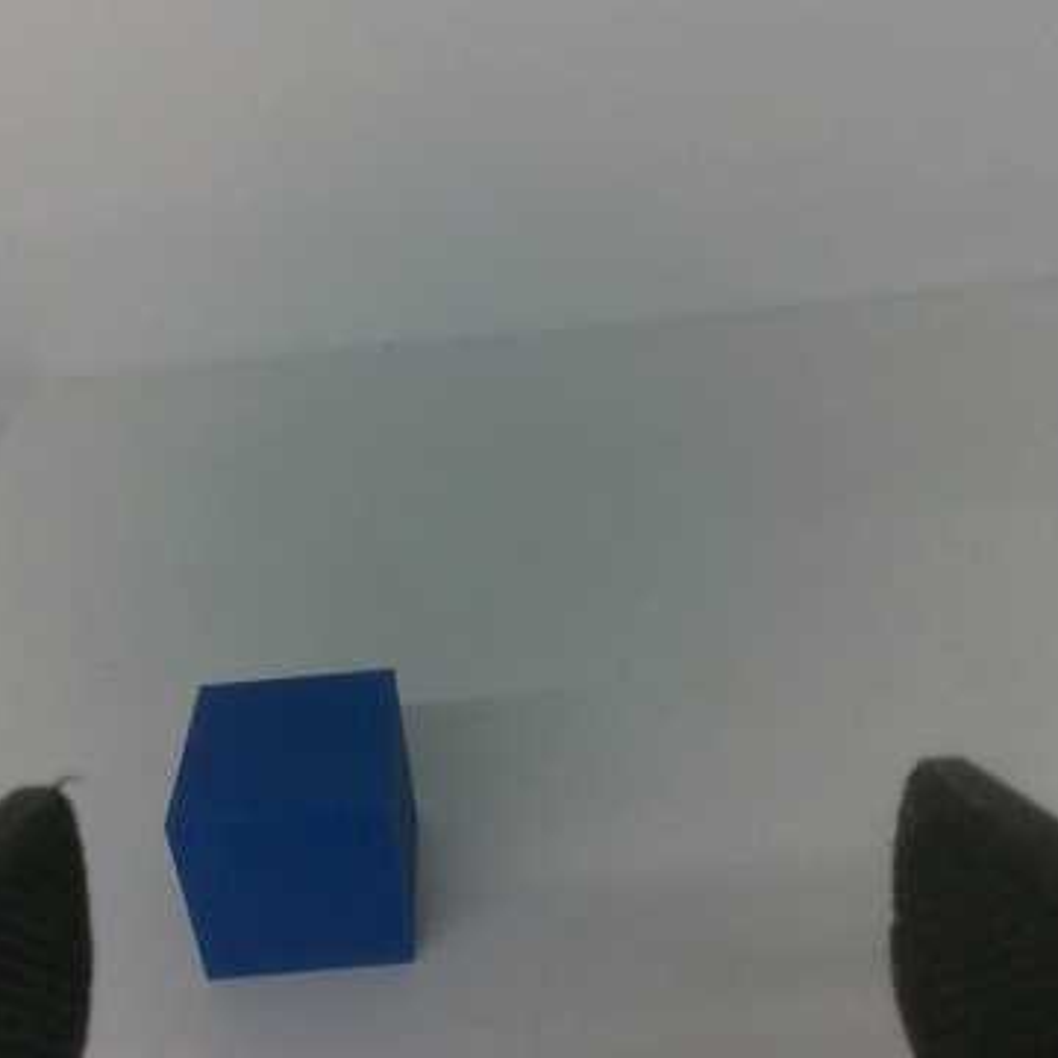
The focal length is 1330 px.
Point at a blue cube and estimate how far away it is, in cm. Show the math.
Position in the image: (292, 818)
Edges: (277, 681), (305, 971)
Span in the image = √((305 - 277)² + (971 - 681)²) = 291 px
Real span ≈ 6.8 cm
Depth = focal length · real span / span in the image = 1330 · 6.8 / 291 = 31.1 cm
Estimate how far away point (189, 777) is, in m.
0.301
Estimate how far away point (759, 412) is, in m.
0.535
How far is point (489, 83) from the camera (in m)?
0.561
